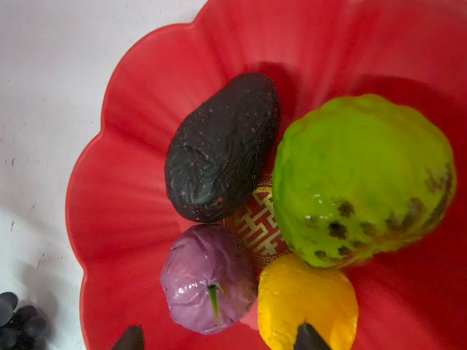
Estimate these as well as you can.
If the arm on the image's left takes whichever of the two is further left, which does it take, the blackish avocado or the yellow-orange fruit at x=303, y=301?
The blackish avocado.
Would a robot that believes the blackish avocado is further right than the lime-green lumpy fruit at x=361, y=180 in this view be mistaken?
Yes.
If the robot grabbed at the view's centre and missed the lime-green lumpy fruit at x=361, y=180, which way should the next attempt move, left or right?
Right.
